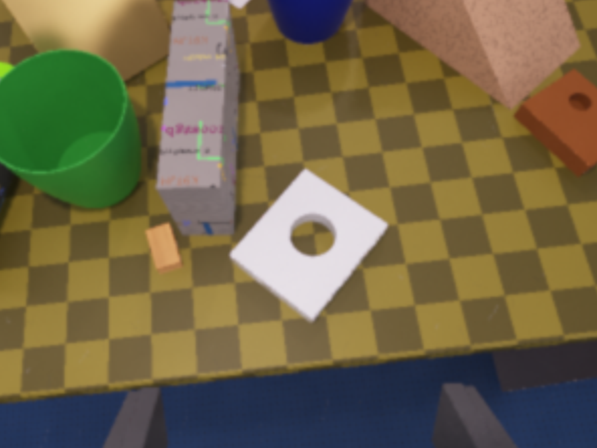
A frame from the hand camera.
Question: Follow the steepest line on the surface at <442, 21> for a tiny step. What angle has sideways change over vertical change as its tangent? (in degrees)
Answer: 0

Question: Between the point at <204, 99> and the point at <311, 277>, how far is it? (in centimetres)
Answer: 14.2

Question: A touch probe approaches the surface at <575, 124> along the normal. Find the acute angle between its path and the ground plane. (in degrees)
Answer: 90

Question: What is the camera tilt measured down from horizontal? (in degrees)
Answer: 66

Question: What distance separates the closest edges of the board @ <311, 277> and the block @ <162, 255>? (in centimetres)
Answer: 3.7

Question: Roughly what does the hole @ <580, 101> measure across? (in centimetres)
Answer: 1.7

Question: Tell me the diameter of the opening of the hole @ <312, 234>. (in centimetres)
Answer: 3.5

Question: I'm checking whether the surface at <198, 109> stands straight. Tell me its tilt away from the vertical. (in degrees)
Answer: 90

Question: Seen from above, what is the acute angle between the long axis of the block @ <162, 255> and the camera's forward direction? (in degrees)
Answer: 22

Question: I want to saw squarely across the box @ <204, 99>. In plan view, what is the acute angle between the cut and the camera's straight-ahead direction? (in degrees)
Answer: 89

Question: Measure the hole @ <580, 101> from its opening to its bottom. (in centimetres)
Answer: 0.9

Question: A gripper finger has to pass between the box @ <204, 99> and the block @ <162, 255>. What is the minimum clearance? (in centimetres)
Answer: 0.6

